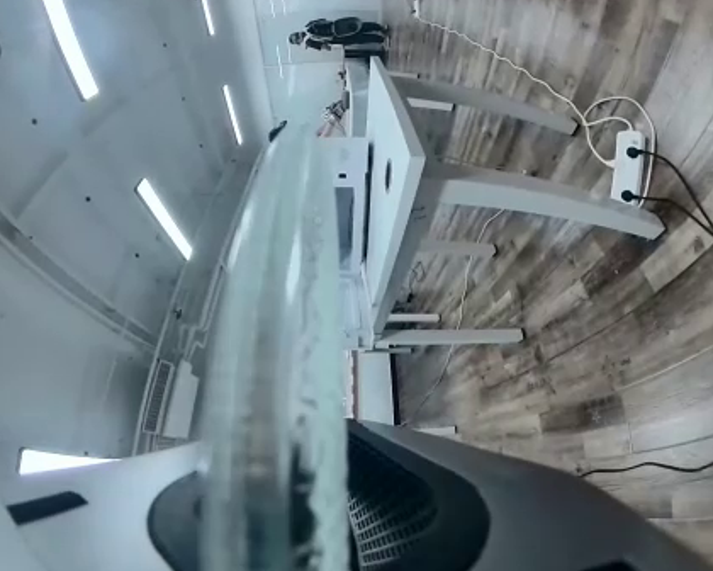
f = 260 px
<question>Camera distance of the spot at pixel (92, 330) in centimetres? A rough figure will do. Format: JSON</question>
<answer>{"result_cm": 180}</answer>
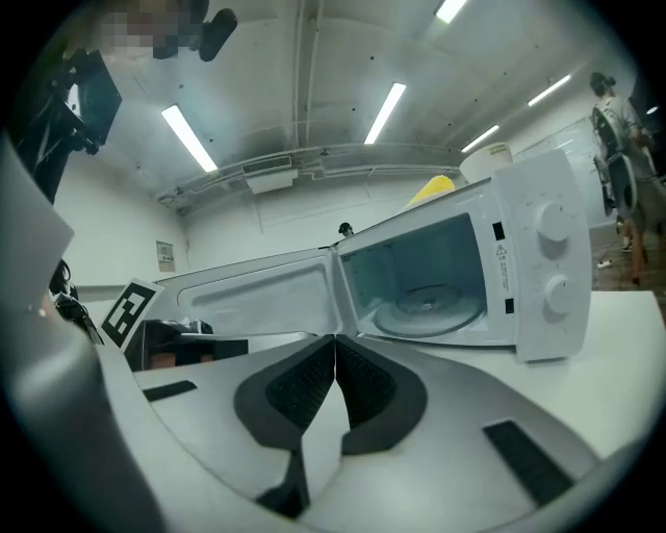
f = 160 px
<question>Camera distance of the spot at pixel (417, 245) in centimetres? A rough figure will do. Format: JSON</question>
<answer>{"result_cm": 46}</answer>
